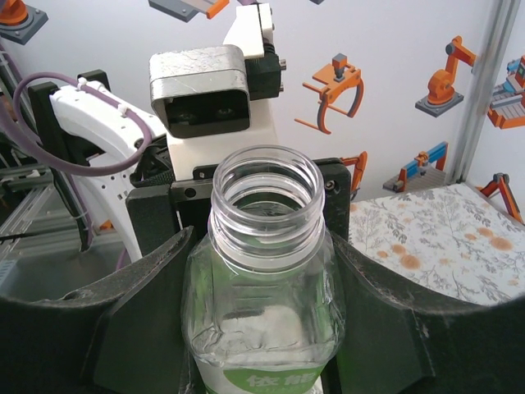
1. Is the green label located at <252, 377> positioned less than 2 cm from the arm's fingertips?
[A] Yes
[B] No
B
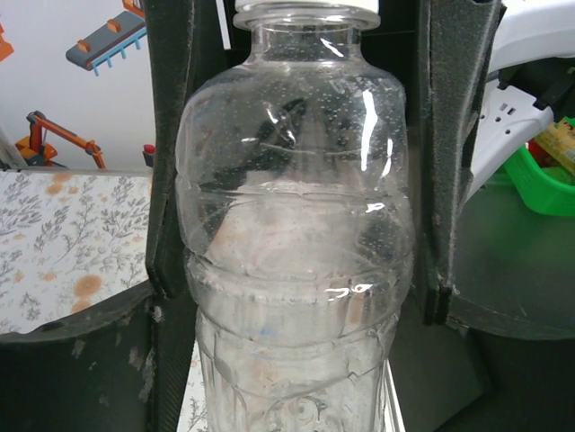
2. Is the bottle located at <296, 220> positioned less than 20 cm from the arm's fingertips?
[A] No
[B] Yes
B
